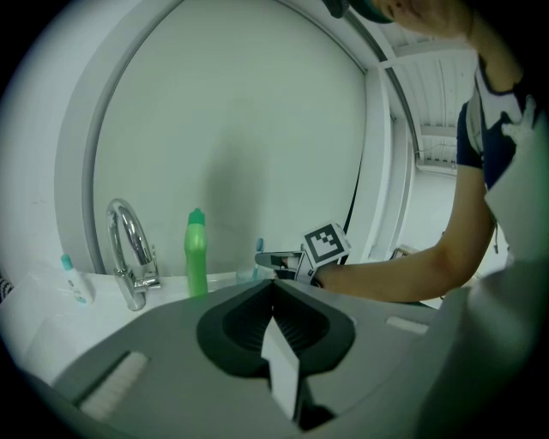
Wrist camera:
the surface at 249,291 or the surface at 262,146 farther away: surface at 262,146
the surface at 202,157 observed depth (m): 0.393
the surface at 301,260 z-depth (m): 0.208
the surface at 249,291 to the surface at 251,156 straight line (m): 0.508
the surface at 251,156 distance from viewpoint (m): 0.484
